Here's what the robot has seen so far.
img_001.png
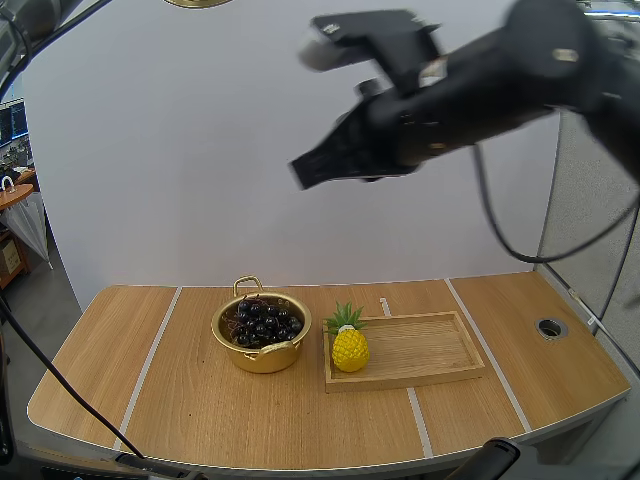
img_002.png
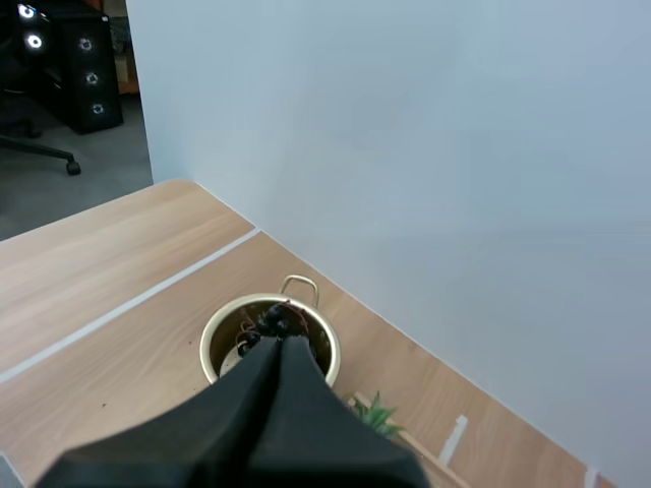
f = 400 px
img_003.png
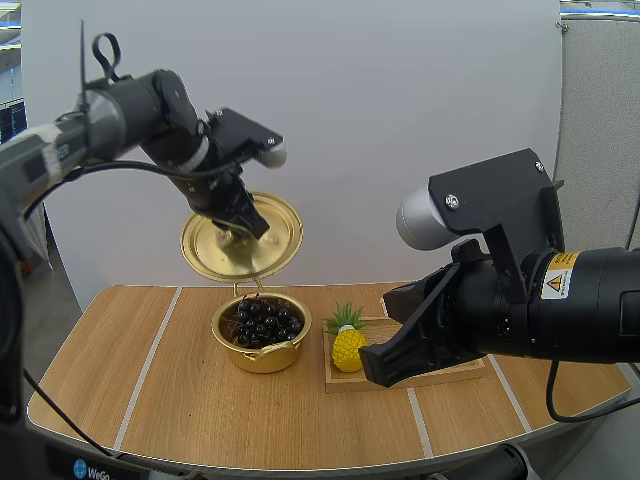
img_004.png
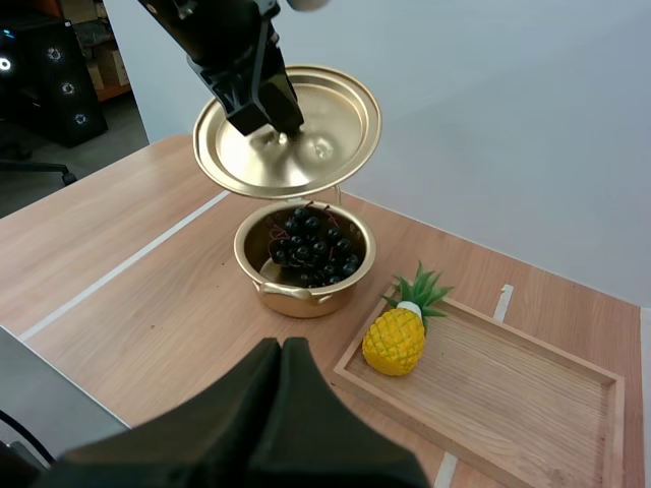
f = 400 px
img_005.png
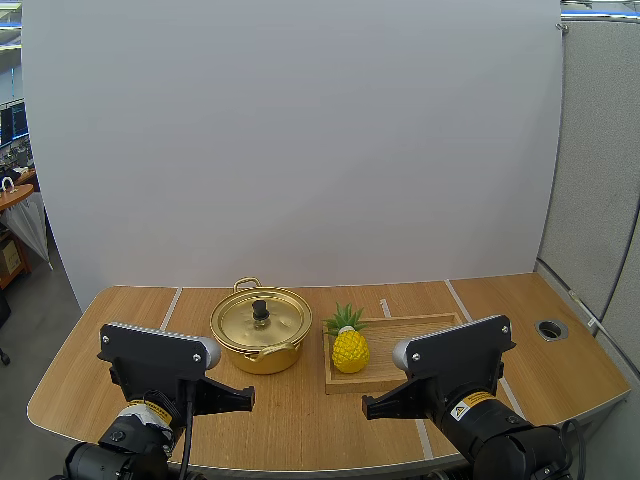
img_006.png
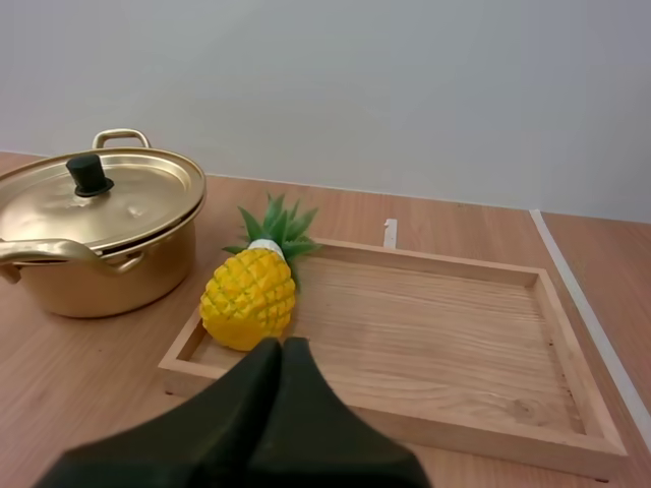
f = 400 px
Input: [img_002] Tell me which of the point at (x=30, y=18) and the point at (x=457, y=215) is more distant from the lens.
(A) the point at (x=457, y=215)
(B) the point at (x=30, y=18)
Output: (B) the point at (x=30, y=18)
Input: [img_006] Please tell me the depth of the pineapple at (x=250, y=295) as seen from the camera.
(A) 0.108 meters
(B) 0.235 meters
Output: (B) 0.235 meters
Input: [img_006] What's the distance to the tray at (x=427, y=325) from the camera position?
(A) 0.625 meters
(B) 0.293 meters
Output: (B) 0.293 meters
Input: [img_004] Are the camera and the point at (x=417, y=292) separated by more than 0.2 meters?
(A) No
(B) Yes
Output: (B) Yes
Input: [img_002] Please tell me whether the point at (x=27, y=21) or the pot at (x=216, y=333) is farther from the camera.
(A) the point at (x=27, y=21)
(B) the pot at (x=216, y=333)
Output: (A) the point at (x=27, y=21)
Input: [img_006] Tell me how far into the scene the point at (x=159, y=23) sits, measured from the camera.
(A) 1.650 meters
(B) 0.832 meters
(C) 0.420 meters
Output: (C) 0.420 meters
